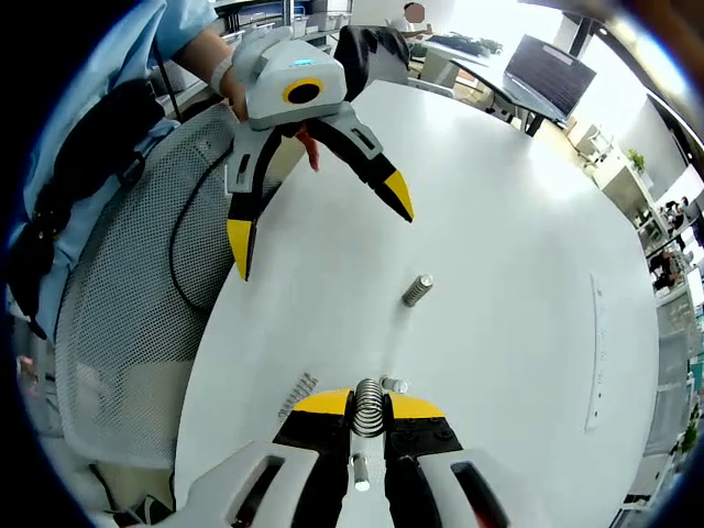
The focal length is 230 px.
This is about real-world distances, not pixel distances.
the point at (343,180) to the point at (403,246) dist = 0.128 m
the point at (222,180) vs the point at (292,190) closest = The point at (222,180)
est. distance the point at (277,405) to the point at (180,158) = 0.290 m
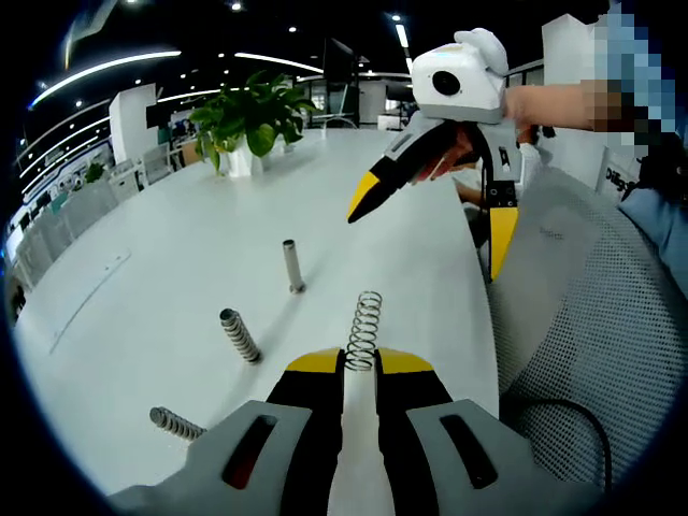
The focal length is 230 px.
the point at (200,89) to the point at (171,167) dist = 3.696 m
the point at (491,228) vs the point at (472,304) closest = The point at (491,228)
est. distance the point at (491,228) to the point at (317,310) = 0.172 m
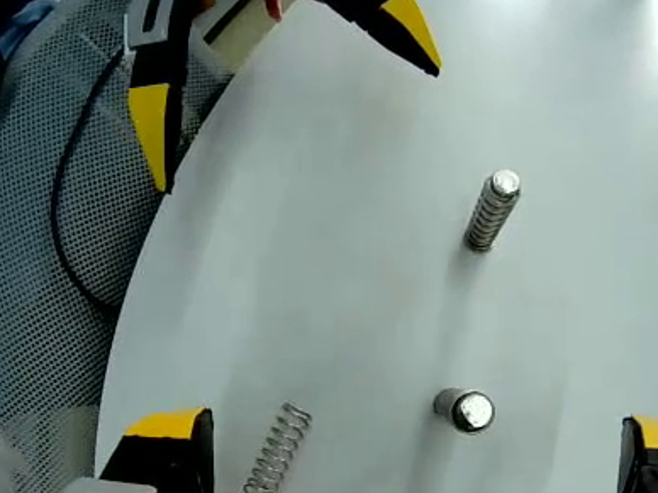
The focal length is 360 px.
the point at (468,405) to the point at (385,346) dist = 0.070 m
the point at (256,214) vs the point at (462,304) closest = The point at (462,304)
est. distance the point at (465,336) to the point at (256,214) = 0.134 m
